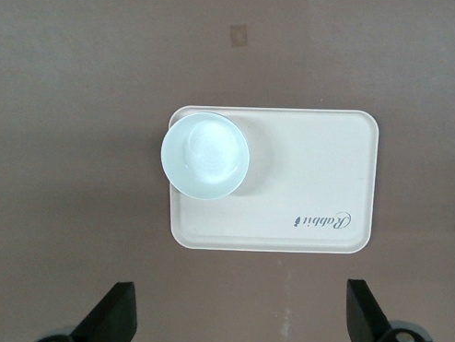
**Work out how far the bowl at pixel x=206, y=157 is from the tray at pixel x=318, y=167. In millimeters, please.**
167 millimeters

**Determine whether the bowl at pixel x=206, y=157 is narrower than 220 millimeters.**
yes

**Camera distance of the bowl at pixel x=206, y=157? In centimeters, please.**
52.3 centimeters

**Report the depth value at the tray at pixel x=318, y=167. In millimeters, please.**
541 millimeters

